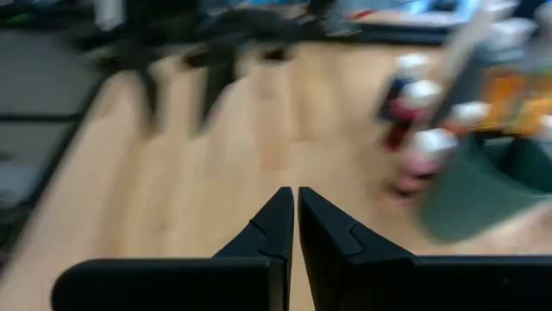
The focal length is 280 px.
Looking at this photo, what's the depth of point (103,285)? Give it in centimetres.
=> 3.3 centimeters.
Along the viewing direction, how far away is point (150,74)? Give it in centimetres.
=> 23.3 centimeters.
Need to know if point (335,236) is further from the camera than point (323,111). Yes or no?
=> No.
how far point (103,285) from point (28,194)
Give it in centimetres.
=> 36.7 centimeters.
Which one's further back, point (28,194) or point (138,44)?
=> Point (28,194).
distance from camera to point (545,241)? Give it in centimetres.
=> 32.0 centimeters.
Point (335,236) is how far from point (323,111)? Give it in centimetres.
=> 38.6 centimeters.
